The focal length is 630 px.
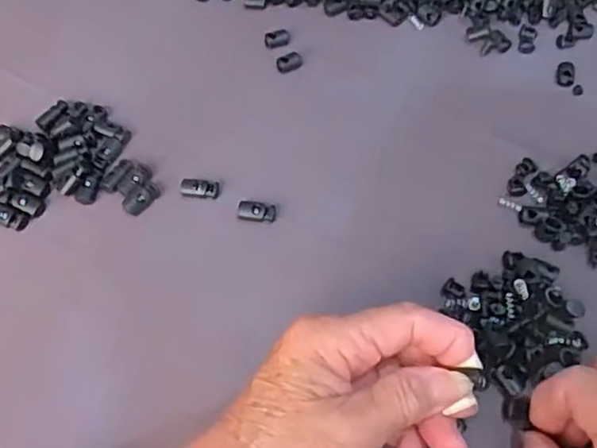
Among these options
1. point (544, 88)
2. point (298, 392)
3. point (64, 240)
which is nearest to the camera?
point (298, 392)

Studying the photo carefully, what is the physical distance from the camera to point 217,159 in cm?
37.1

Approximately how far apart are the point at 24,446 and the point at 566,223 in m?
0.300

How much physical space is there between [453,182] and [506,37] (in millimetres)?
120

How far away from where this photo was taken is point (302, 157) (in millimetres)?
373

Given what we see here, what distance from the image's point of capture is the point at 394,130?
1.263 ft

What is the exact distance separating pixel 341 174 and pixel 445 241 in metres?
0.071

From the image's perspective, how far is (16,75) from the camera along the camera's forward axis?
401 millimetres

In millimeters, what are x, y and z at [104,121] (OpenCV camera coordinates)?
(-116, -61, 378)

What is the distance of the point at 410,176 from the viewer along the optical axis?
0.368m

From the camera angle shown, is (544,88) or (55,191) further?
(544,88)

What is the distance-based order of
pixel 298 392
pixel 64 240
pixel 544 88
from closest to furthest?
1. pixel 298 392
2. pixel 64 240
3. pixel 544 88

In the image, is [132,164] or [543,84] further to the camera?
[543,84]

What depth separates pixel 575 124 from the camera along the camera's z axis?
1.269 ft

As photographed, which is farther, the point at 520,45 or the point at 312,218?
the point at 520,45

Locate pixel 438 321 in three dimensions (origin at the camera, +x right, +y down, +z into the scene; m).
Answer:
(0.059, 0.041, 0.264)

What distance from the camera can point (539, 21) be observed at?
42.8cm

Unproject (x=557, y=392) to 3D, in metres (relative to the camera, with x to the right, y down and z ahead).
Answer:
(0.110, 0.072, 0.268)

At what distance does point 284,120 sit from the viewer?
0.386 m

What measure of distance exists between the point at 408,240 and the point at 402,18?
16.8 cm

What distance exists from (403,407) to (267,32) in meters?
0.269

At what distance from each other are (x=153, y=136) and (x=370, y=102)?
13.5cm

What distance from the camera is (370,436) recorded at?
243mm
